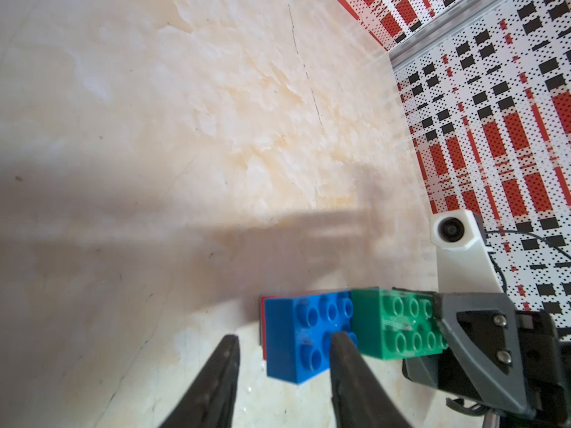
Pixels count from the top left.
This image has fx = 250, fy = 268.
To fix the centring error on the green brick at <394, 323>, should the camera be rotated left or right?
right
If the photo were rotated 90 degrees counterclockwise, would the blue brick at <303, 319> appear below or above the green brick at <394, 323>?
below
